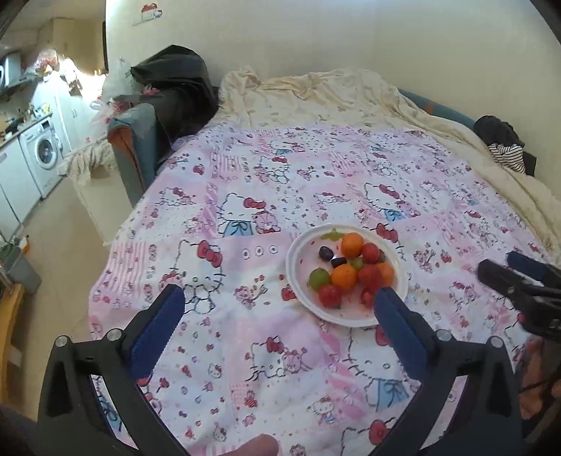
<question>Is the surface at (259, 389) located more distant from the camera compared to the surface at (267, 45)? Format: JSON</question>
<answer>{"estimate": false}</answer>
<question>What's the z-distance of the cream blanket at (331, 96) from the camera? [inches] Round it. Format: JSON</question>
<answer>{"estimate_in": 48}</answer>
<question>I need to know: is the surface at (340, 272) nearer the camera than the surface at (104, 111) is? Format: JSON</question>
<answer>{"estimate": true}</answer>
<question>Does the surface at (109, 163) appear deeper in the image than the surface at (453, 131)? Format: JSON</question>
<answer>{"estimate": false}</answer>
<question>What's the camera's distance to the surface at (401, 291)? [inches] Round it. Format: JSON</question>
<answer>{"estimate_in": 12}</answer>
<question>How much is the distance from the cream blanket at (331, 96) to the surface at (340, 272)? [inches] Round it. Format: JSON</question>
<answer>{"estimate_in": 51}</answer>
<question>how far between the surface at (109, 163) and the surface at (104, 111)
[inches] Round it. Format: JSON</question>
<answer>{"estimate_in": 10}</answer>
